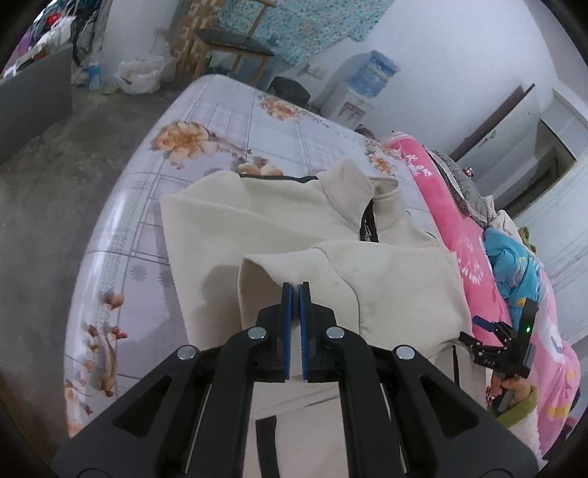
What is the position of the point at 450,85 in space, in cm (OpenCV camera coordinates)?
(143.8, -138.6, 138.0)

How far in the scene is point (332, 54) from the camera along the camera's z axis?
51.99 inches

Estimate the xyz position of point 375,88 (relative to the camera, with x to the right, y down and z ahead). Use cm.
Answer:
(61.3, -111.7, 138.2)

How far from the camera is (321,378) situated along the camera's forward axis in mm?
65

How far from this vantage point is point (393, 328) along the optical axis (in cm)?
21.6

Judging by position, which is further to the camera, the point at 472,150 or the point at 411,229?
the point at 472,150

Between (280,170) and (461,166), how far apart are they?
8.801 feet

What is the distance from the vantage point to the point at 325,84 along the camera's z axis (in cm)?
154.9

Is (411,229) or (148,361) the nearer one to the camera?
(148,361)

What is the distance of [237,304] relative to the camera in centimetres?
16.0

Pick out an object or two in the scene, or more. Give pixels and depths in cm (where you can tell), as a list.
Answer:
- water dispenser (371, 81)
- wooden chair (235, 40)
- floral bed sheet (221, 121): 29.7 cm
- cream zip-neck sweatshirt (279, 221)
- floor (44, 191)

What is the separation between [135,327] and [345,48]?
194.3cm

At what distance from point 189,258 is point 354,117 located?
5.954ft

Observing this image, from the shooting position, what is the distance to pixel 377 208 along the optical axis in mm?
329

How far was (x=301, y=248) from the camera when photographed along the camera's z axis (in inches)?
9.00

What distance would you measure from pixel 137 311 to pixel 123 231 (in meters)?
0.072

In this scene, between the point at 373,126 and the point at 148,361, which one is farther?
the point at 373,126

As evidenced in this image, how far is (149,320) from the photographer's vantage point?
0.444 feet
